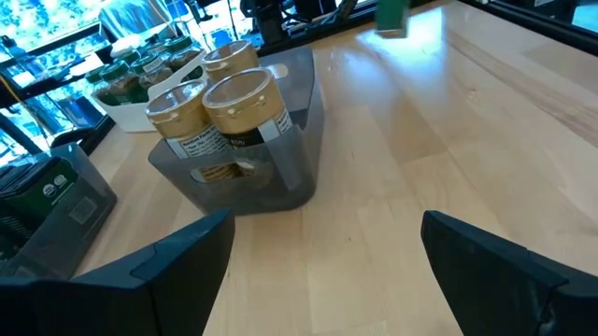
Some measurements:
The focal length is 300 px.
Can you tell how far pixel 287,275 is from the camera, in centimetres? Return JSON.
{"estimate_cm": 22.6}
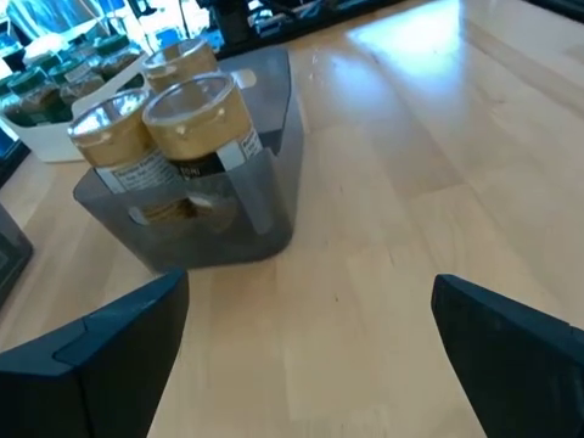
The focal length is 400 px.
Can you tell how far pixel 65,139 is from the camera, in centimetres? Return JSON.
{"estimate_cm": 47.5}
